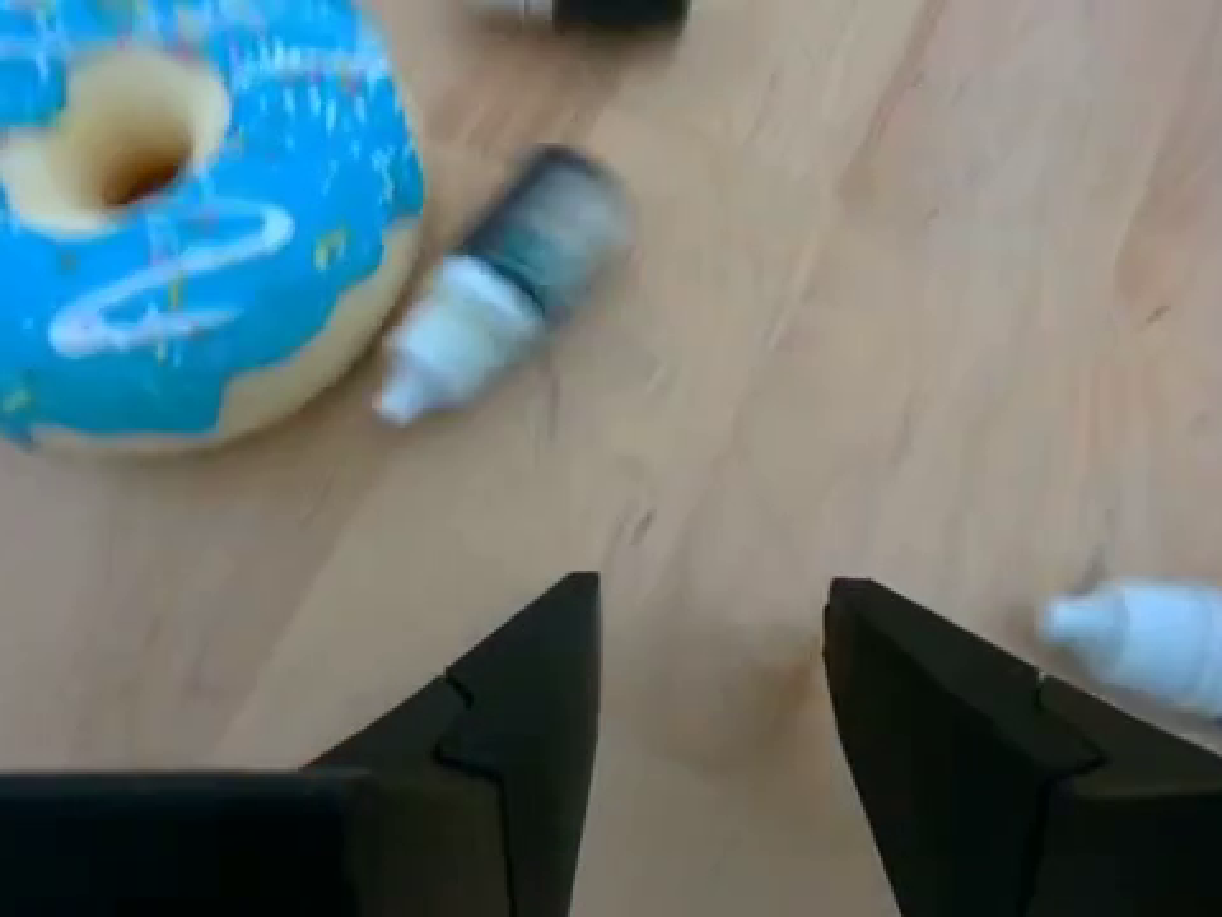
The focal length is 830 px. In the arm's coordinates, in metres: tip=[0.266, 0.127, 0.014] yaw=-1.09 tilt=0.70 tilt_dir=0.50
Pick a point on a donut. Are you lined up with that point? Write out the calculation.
Donut: at (126, 169)
Where the gripper would land if it went straight down: (704, 617)
Gap right in the image ≈ -0.084 m
Gap up in the image ≈ 0.061 m
Image right, in the arm's axes = (cos(yaw), sin(yaw)) = (cos(-1.09), sin(-1.09)) = (0.462, -0.887)
Image up, in the arm's axes = (-sin(yaw), cos(yaw)) = (0.887, 0.462)
Move = gap right * image right + gap up * image up = -0.084 * (0.462, -0.887) + 0.061 * (0.887, 0.462) = (0.015, 0.103) m
Goal = tip + move = (0.266, 0.127) + (0.015, 0.103) = (0.281, 0.230) m
Distance to move = sqrt(0.015^2 + 0.103^2) = 0.104 m
Lined up (within 0.02 m)? 0.104 >= 0.02, so no
